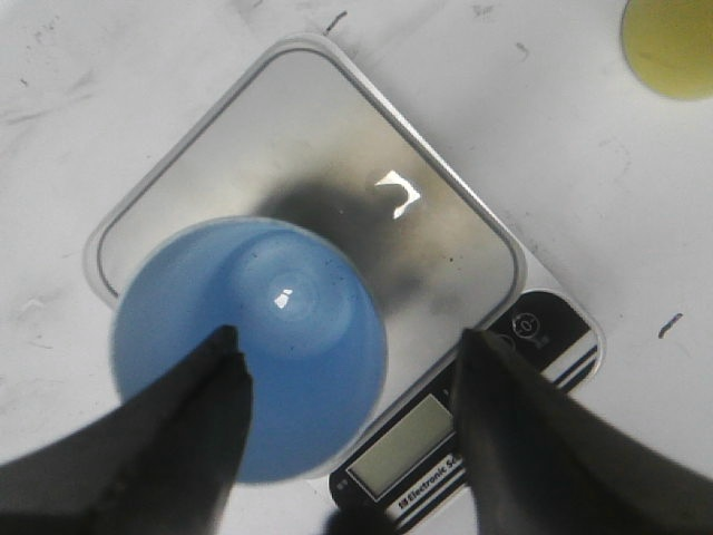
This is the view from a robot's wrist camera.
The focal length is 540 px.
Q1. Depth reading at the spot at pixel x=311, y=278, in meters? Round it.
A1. 0.22 m.

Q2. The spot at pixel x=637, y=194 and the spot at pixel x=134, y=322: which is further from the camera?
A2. The spot at pixel x=637, y=194.

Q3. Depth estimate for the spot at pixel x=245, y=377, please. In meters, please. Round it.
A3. 0.12 m.

